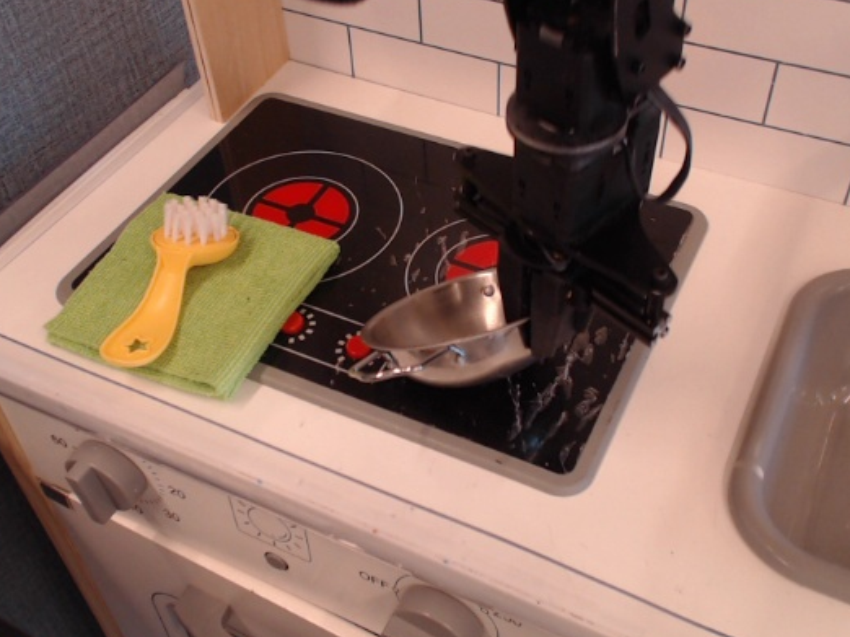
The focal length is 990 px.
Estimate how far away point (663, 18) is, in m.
0.301
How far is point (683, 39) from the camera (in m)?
0.319
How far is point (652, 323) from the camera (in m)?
0.353
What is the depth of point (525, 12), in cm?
30.5
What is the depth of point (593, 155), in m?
0.331
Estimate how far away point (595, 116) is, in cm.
31.7
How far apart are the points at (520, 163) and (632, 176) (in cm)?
4.2
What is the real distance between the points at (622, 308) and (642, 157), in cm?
5.5
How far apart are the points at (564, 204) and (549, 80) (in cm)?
4.7
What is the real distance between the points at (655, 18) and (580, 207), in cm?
7.3
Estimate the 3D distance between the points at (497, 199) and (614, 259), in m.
0.067
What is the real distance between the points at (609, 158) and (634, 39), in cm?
5.4
